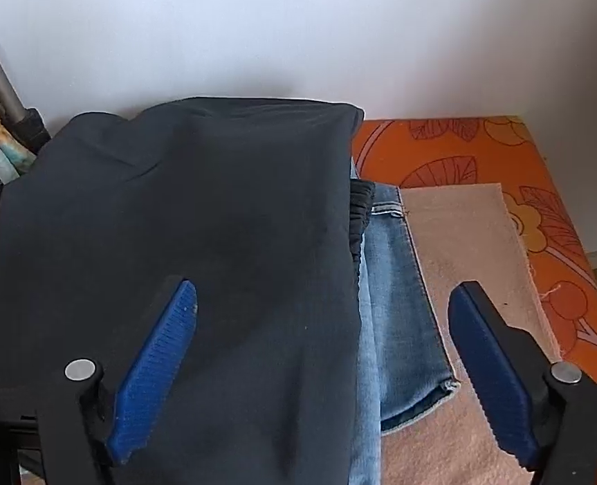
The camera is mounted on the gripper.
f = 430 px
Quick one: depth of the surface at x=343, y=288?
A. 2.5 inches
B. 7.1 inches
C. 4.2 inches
B
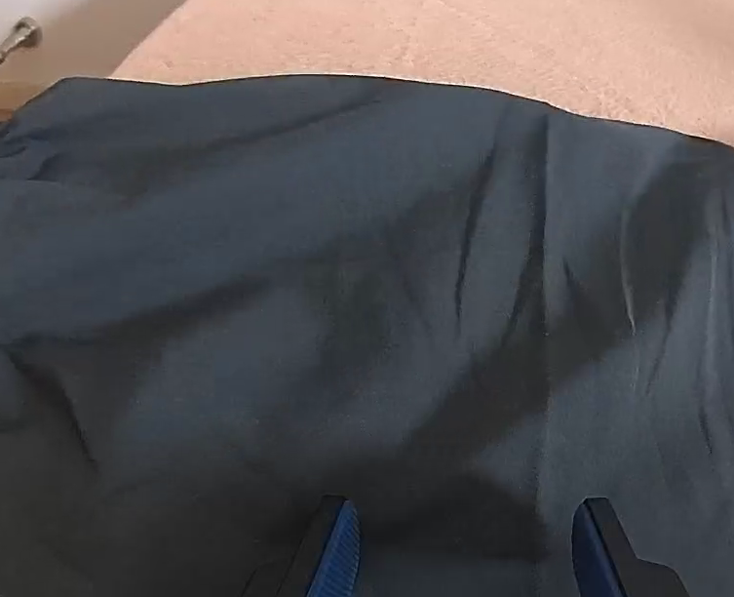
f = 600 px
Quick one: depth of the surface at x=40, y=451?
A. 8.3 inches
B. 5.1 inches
B
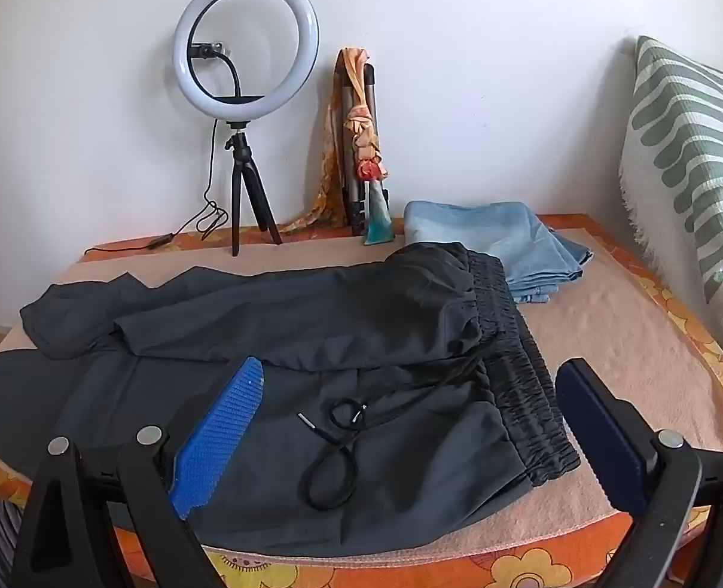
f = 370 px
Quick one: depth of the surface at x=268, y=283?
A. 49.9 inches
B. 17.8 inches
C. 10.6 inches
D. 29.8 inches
B
